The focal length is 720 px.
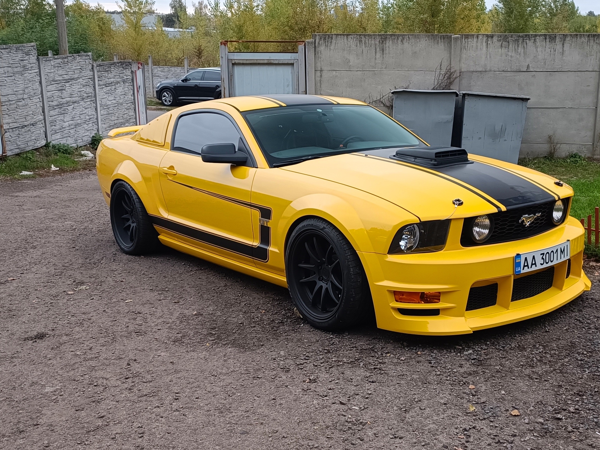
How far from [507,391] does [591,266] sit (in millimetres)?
2588

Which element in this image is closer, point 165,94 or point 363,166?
point 363,166

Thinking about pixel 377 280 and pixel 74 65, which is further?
pixel 74 65

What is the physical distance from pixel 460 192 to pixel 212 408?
188 centimetres

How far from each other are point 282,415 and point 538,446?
3.97 ft

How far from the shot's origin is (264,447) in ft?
10.6

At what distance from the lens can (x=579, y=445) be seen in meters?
3.09

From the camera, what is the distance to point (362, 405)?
3.59 metres

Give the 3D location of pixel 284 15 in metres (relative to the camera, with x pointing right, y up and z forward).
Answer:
(-0.60, 8.75, 30.34)

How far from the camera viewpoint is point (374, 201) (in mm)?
4219

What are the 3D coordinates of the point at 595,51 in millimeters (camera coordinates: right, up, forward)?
(4724, 2781, 11214)

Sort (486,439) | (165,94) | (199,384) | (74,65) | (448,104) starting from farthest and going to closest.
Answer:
(165,94)
(74,65)
(448,104)
(199,384)
(486,439)

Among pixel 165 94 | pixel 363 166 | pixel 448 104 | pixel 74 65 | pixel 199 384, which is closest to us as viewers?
pixel 199 384

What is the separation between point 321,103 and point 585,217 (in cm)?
286

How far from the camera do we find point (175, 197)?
5.94m

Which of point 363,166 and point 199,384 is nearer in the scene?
point 199,384

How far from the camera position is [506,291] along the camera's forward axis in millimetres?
4214

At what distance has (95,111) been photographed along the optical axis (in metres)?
15.6

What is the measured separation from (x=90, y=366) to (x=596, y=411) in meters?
2.76

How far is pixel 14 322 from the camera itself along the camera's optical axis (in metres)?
5.08

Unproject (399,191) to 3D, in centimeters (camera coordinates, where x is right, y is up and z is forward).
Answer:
(59, 20, 427)

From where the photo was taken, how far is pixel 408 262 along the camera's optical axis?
13.2 feet

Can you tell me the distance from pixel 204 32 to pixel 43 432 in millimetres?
47993
